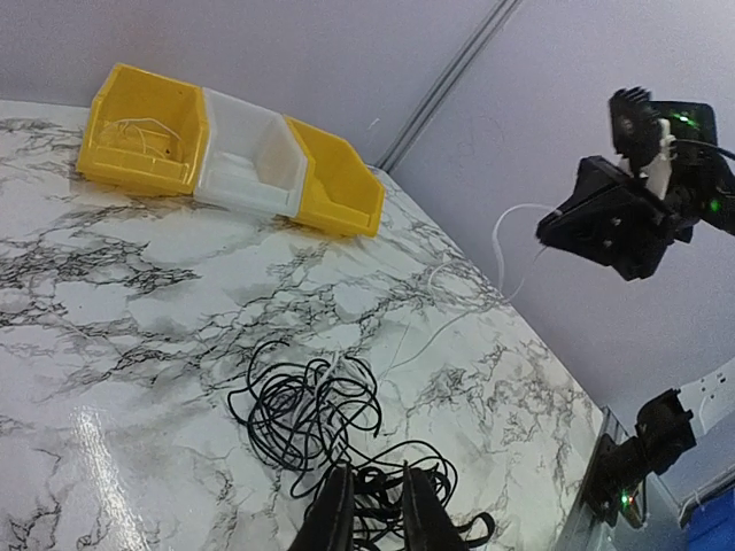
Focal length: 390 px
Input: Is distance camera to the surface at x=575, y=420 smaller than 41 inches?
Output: yes
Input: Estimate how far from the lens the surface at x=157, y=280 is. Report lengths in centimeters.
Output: 27.8 centimeters
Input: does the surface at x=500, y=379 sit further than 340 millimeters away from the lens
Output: yes
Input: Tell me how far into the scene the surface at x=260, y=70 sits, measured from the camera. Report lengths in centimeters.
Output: 53.8 centimeters
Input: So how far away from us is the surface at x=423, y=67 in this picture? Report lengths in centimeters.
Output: 73.7 centimeters
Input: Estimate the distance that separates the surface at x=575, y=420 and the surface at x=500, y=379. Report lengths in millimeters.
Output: 169 millimeters
